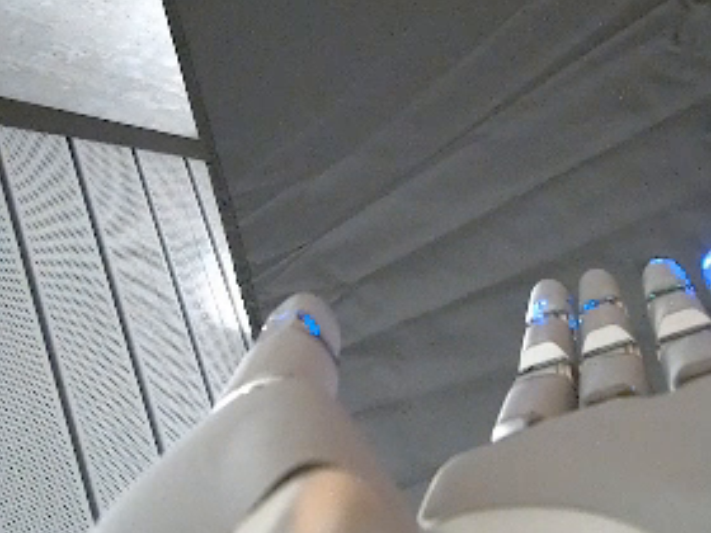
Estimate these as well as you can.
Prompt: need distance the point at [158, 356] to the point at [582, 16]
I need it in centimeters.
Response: About 145.8 cm.

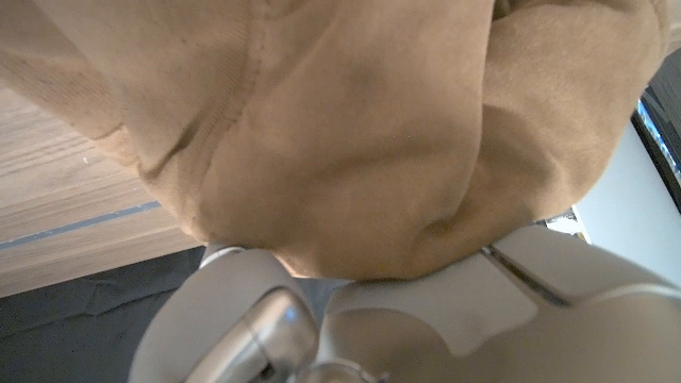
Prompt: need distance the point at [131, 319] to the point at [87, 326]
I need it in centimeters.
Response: About 13.0 cm.

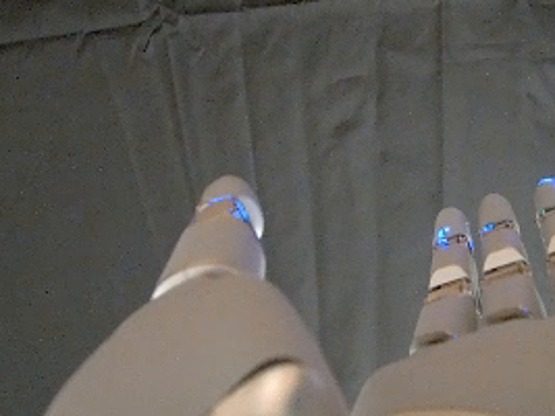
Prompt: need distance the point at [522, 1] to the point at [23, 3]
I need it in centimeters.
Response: About 70.9 cm.

